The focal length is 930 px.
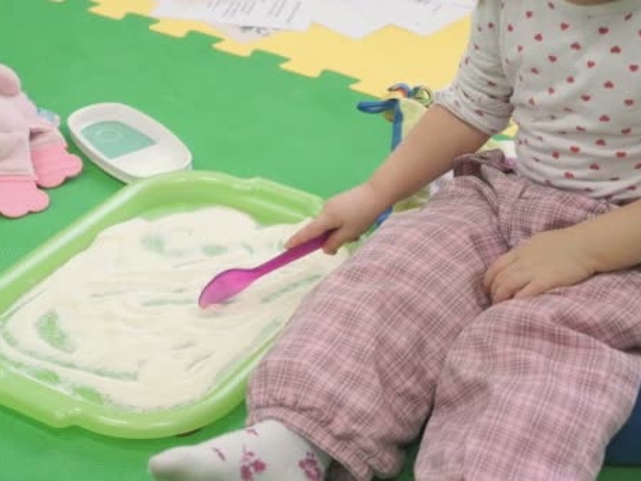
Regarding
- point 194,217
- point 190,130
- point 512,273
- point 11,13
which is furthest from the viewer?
point 11,13

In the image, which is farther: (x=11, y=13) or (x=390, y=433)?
(x=11, y=13)

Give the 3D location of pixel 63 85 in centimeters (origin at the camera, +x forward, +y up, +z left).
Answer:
(134, 22, 37)

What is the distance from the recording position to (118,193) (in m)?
1.06

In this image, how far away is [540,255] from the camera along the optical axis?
0.74m

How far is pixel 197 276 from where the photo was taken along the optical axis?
3.16 feet

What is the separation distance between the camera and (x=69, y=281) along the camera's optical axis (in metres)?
0.94

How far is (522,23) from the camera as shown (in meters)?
0.79

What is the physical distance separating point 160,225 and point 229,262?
105 millimetres

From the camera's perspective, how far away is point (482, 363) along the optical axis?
2.25 ft

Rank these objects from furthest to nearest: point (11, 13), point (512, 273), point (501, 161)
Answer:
point (11, 13)
point (501, 161)
point (512, 273)

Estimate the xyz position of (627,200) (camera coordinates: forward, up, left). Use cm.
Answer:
(77, 3, -25)

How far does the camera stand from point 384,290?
0.73 m

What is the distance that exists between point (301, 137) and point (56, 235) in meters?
0.39

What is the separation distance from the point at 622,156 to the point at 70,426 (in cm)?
52

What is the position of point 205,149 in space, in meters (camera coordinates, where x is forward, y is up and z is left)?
(1.22, 0.12, 0.15)

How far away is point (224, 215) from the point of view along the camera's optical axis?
1066 mm

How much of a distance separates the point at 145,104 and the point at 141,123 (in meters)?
0.08

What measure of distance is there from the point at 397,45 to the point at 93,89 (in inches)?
18.9

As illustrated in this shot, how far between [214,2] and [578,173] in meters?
0.95

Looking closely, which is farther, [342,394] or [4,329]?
[4,329]

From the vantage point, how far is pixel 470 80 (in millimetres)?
873

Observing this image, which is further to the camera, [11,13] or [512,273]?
[11,13]
